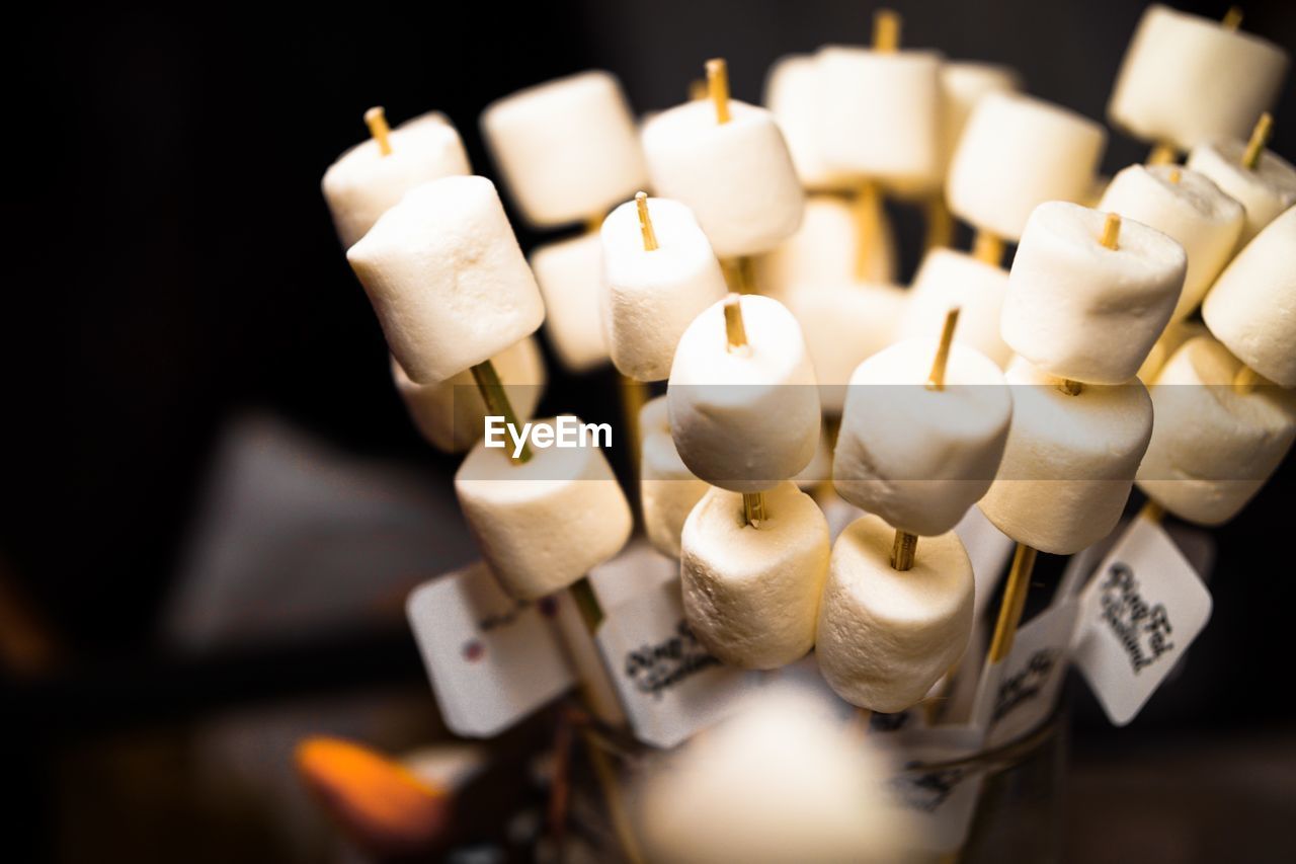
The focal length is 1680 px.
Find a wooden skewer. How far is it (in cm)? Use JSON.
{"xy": [1013, 602], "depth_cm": 27.3}
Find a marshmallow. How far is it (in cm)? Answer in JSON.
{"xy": [448, 278], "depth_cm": 24.9}
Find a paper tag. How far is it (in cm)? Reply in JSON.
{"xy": [1138, 618], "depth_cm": 28.3}
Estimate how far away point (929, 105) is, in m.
0.315
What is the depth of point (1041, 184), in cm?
30.1
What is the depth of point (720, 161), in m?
0.277
